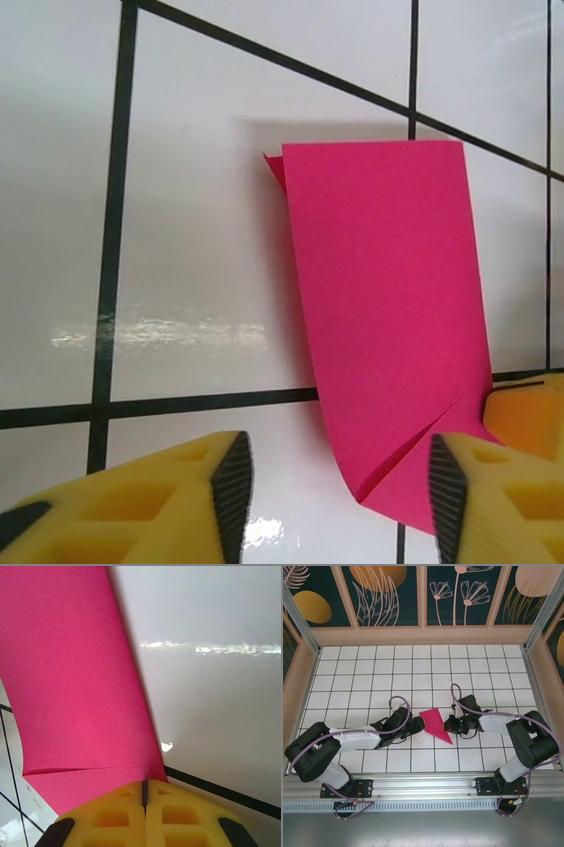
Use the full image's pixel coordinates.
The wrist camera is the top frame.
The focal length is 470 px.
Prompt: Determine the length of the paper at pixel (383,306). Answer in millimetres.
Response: 132mm

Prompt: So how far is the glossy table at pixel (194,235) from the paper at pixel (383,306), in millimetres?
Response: 66mm

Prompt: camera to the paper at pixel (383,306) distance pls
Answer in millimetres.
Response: 156mm

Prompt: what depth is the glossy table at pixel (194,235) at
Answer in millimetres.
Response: 121mm

